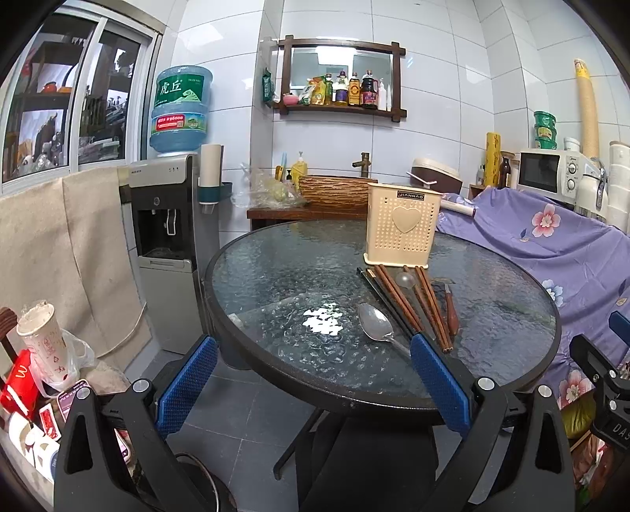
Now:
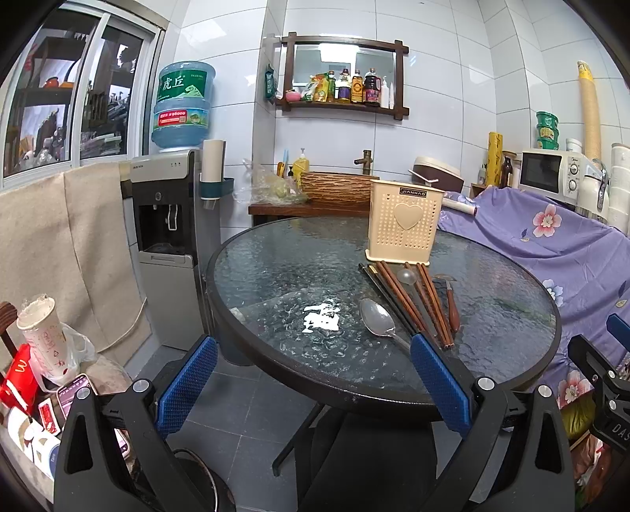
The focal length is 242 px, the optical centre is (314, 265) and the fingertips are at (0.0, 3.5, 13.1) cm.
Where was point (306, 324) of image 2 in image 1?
[304, 329]
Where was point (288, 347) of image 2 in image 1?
[286, 353]
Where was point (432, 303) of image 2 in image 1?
[431, 307]
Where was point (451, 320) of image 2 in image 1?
[450, 323]
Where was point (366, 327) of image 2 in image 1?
[364, 332]
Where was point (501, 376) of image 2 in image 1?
[500, 379]
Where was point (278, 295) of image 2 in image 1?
[277, 301]
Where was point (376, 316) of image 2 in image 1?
[374, 321]
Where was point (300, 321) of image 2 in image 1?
[298, 326]
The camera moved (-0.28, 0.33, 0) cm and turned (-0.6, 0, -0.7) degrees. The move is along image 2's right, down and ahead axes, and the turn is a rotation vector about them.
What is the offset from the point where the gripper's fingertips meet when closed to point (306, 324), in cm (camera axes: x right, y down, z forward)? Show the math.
Same point in image 1: (304, 329)
Lens distortion: small
With the camera's turn undone = (304, 329) rotated by (0.6, 0, 0.7) degrees = (303, 326)
Parallax in x = 303 − 306 = -3 px, too small to triangulate
Depth ≈ 27.8 cm
Right of the camera = (x − centre x) × depth ÷ focal length = (306 − 314) × 27.8 ÷ 242 = -0.9 cm
Down from the camera = (y − centre y) × depth ÷ focal length = (324 − 265) × 27.8 ÷ 242 = 6.8 cm
Offset = (right, down, depth) − fingertips = (-0.9, 6.8, 27.8) − (0.0, 3.5, 13.1) = (-0.9, 3.3, 14.7) cm
Between the fingers? no
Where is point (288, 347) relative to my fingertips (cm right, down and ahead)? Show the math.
Same point in image 1: (286, 353)
Lens distortion: small
With the camera's turn undone = (286, 353) rotated by (0.6, 0, 0.7) degrees = (285, 350)
Parallax in x = 285 − 288 = -3 px, too small to triangulate
Depth ≈ 23.9 cm
Right of the camera ≈ -2.8 cm
Down from the camera ≈ 8.5 cm
Offset = (right, down, depth) − fingertips = (-2.8, 8.5, 23.9) − (0.0, 3.5, 13.1) = (-2.8, 5.0, 10.8) cm
Between the fingers? no
